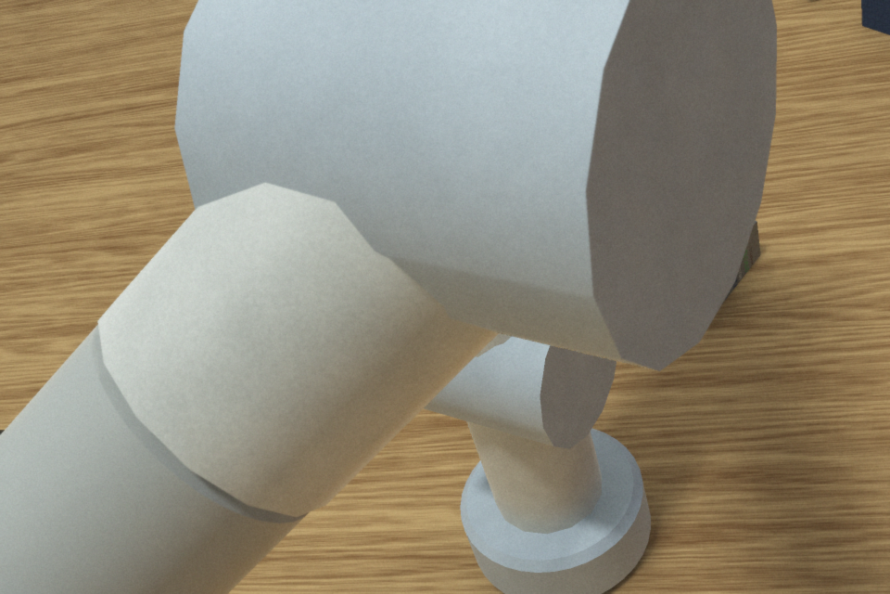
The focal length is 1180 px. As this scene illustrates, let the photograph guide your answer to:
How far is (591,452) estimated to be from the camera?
1.809ft

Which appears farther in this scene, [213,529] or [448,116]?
[213,529]

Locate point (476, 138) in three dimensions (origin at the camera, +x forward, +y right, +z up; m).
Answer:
(0.160, 0.004, 0.021)

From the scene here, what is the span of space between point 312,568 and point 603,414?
0.582 feet

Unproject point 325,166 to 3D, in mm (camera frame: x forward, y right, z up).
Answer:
(176, -18, 19)

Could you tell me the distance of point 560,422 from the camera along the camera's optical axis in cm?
48.9

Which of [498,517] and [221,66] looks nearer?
[221,66]

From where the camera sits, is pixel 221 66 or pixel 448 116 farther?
pixel 221 66

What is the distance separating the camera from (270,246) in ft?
0.599

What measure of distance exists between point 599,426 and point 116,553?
18.56 inches

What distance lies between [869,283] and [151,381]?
565mm

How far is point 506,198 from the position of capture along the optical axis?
0.159 metres

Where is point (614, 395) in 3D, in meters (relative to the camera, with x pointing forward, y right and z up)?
(0.660, 0.094, -0.055)

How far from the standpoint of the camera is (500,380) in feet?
1.573

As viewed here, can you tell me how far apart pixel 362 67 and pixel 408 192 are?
0.063ft

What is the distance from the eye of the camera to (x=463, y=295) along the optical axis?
177 millimetres

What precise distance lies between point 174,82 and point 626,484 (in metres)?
0.679

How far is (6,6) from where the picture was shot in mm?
1330

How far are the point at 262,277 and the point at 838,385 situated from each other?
504 mm

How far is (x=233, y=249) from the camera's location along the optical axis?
0.610 ft

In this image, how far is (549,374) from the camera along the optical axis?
473 millimetres

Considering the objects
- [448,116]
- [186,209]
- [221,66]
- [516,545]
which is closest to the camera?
[448,116]

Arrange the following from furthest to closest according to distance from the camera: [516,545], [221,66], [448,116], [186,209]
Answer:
1. [186,209]
2. [516,545]
3. [221,66]
4. [448,116]
